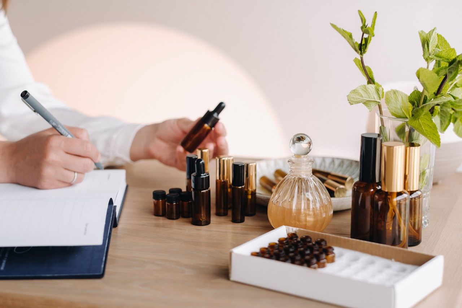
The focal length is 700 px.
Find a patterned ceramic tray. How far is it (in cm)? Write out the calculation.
Location: (318, 164)
Edges: (257, 176), (358, 175)
Size in pixels = √((358 - 257)² + (176 - 175)²) = 101 px
True size ≈ 15.7 cm
Depth = focal length · true size / size in pixels = 700 · 15.7 / 101 = 108.8 cm
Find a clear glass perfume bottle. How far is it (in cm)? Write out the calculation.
Location: (300, 192)
Edges: (299, 133), (301, 227)
Size in pixels = √((301 - 299)² + (227 - 133)²) = 94 px
True size ≈ 11.4 cm
Depth = focal length · true size / size in pixels = 700 · 11.4 / 94 = 84.9 cm
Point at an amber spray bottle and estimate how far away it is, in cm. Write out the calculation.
Location: (365, 187)
Edges: (359, 239), (372, 133)
Size in pixels = √((372 - 359)² + (239 - 133)²) = 107 px
True size ≈ 12.3 cm
Depth = focal length · true size / size in pixels = 700 · 12.3 / 107 = 80.5 cm
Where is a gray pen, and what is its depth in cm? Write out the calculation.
Location: (48, 118)
Edges: (21, 92), (103, 168)
Size in pixels = √((103 - 21)² + (168 - 92)²) = 112 px
True size ≈ 15.2 cm
Depth = focal length · true size / size in pixels = 700 · 15.2 / 112 = 95.0 cm
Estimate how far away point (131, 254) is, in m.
0.812
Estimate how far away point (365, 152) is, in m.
0.806
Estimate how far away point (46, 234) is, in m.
0.775
